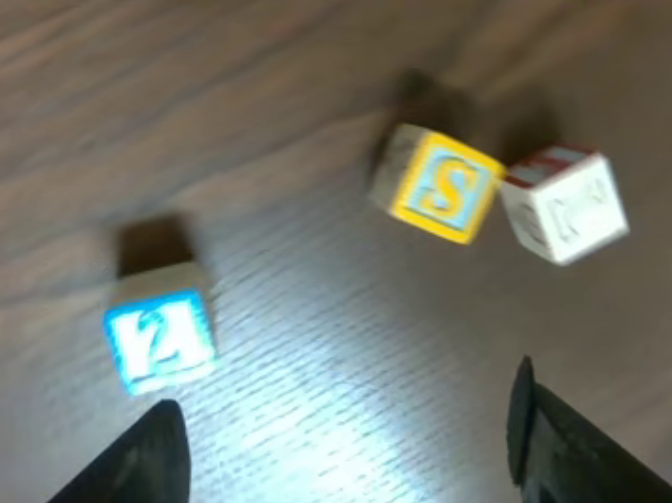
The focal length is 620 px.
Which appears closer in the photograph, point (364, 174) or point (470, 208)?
point (470, 208)

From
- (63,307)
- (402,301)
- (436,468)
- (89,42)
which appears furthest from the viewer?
(436,468)

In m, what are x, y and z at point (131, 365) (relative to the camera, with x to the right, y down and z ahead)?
(-0.064, 0.036, 0.194)

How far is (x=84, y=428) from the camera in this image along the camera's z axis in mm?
228

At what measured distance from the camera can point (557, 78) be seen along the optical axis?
22.7 centimetres

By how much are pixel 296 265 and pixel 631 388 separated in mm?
163

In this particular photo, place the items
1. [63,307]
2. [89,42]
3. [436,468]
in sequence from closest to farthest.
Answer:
1. [89,42]
2. [63,307]
3. [436,468]

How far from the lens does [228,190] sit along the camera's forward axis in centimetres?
21.4

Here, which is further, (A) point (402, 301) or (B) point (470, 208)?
(A) point (402, 301)

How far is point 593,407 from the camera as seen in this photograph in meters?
0.27

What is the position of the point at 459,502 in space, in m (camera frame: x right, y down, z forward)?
(0.054, 0.109, 0.273)

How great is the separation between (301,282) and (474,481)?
122mm

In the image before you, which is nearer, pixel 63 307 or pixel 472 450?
pixel 63 307

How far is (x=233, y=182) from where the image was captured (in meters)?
0.21

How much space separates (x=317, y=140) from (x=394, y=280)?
0.203 ft

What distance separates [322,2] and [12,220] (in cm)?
12.7

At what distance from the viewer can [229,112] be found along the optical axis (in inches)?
8.16

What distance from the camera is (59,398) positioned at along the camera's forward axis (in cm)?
22.3

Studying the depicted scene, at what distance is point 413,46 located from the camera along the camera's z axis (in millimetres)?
213

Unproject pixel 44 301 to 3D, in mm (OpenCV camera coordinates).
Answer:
(-101, 17, 213)

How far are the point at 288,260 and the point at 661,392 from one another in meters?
0.18

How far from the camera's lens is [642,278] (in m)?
0.26

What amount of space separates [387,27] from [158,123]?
0.279 feet
